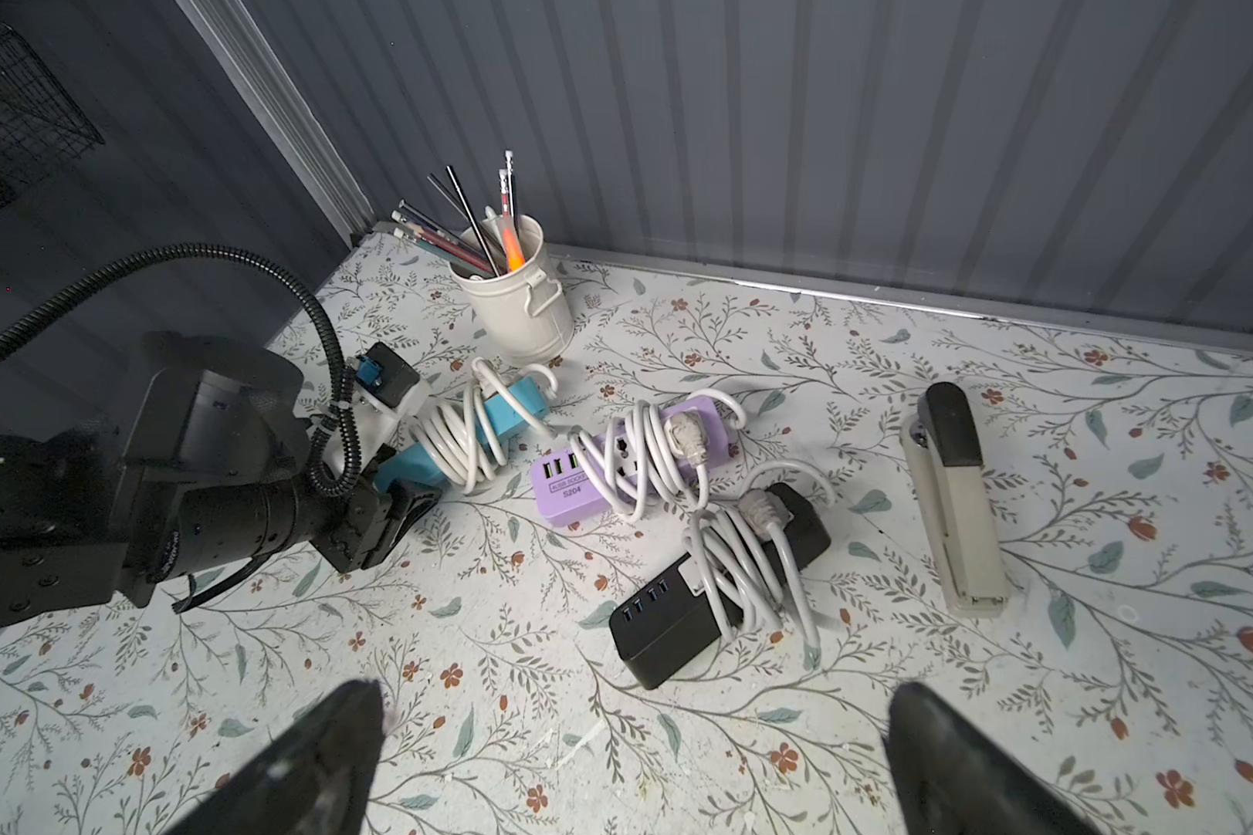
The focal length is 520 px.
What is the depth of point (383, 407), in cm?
36.9
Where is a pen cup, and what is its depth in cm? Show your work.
Pixel: (519, 303)
Opposite edges: (480, 321), (554, 277)
Span in the image = sqrt((554 - 480)^2 + (321 - 277)^2) = 86 px
True span: about 8.3 cm
Distance = focal length * true span / span in the image = 520 * 8.3 / 86 = 50.2 cm
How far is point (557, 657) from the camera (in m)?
0.389
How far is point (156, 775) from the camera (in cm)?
39.8
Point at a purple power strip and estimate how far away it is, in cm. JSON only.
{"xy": [570, 499], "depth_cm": 40.8}
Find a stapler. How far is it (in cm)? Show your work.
Pixel: (941, 441)
Opposite edges: (922, 510), (985, 494)
Span in the image = sqrt((985 - 922)^2 + (510 - 494)^2) = 65 px
True span: about 4.6 cm
Distance = focal length * true span / span in the image = 520 * 4.6 / 65 = 36.8 cm
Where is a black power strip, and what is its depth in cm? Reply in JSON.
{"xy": [663, 628], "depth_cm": 33.6}
